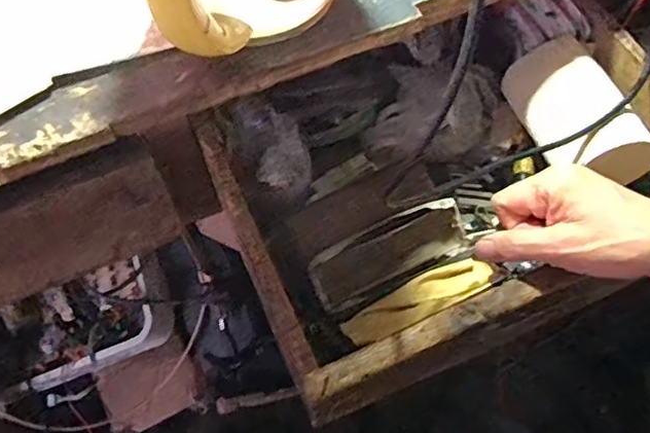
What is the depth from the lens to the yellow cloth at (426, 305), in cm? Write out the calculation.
Edges: (345, 335), (490, 264)
Real size across the view: about 13.7 cm
Size in the image = sqrt((490 - 345)^2 + (335 - 264)^2) = 161 px
Focal length: about 590 px
Depth = focal length * real size / size in the image = 590 * 13.7 / 161 = 50.2 cm
